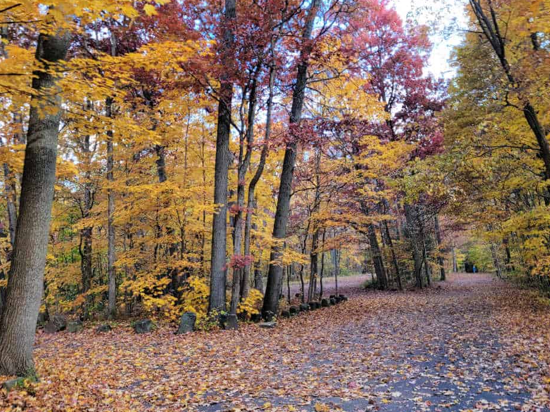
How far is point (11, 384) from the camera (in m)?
4.531
